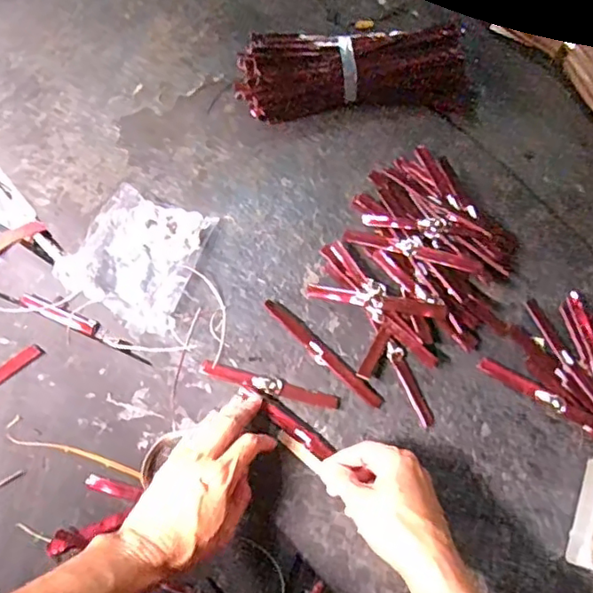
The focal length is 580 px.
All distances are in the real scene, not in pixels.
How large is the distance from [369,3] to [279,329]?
476mm

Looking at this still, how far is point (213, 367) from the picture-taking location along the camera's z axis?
58.0 cm

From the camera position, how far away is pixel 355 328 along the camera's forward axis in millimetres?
595

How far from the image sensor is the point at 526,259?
0.613m

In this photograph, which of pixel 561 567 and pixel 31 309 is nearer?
pixel 561 567

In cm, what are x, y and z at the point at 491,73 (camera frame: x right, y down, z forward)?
(23.6, -27.1, 70.8)

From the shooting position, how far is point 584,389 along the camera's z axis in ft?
1.832

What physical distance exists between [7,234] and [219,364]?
0.951ft

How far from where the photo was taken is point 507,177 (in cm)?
65.3

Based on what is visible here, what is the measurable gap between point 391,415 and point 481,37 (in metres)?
0.482

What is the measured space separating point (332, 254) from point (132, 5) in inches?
17.43

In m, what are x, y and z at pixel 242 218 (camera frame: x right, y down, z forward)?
(-0.059, -0.085, 0.639)

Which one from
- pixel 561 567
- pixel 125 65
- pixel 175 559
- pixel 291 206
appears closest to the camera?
pixel 175 559

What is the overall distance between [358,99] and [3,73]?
1.440ft

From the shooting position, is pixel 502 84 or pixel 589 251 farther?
pixel 502 84

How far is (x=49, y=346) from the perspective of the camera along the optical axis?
1.956ft

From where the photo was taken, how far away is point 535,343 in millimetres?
582

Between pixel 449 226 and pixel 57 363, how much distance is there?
0.423 meters

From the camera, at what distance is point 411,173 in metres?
0.633

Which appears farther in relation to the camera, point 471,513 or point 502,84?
point 502,84

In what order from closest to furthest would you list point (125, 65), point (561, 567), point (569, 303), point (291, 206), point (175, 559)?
point (175, 559) → point (561, 567) → point (569, 303) → point (291, 206) → point (125, 65)

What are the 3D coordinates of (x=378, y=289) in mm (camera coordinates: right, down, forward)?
(83, -7, 588)

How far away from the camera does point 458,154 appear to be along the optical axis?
656 mm
